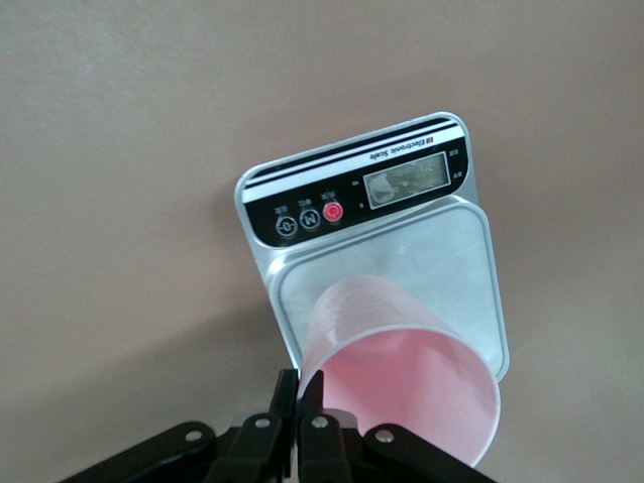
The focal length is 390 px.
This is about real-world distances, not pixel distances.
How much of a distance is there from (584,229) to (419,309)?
0.681 feet

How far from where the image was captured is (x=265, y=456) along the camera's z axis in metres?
0.099

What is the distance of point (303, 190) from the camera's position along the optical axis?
234 mm

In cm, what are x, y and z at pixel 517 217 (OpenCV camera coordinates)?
(14.6, -1.8, 29.1)

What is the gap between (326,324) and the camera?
174 millimetres

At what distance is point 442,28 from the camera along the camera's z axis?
0.791ft

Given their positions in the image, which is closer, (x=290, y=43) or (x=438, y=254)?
(x=290, y=43)

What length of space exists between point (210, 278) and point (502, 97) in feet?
0.750

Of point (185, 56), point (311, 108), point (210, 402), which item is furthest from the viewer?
point (210, 402)

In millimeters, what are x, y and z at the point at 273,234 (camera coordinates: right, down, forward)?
(-30, -4, 238)

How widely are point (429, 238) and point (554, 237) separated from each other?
12.5cm

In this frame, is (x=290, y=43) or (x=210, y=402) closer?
(x=290, y=43)

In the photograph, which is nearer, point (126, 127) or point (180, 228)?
point (126, 127)

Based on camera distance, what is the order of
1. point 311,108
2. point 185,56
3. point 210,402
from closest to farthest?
point 185,56
point 311,108
point 210,402

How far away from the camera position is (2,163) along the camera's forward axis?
0.211 meters

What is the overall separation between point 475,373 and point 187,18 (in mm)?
228

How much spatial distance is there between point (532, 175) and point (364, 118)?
13.6 cm

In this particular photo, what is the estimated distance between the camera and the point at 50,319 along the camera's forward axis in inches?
9.40

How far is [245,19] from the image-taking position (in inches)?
8.53

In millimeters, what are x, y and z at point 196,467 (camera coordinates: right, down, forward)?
(-34, 62, 105)

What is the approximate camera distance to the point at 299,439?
110 mm

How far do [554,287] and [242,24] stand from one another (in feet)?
0.991

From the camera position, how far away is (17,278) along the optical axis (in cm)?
22.8
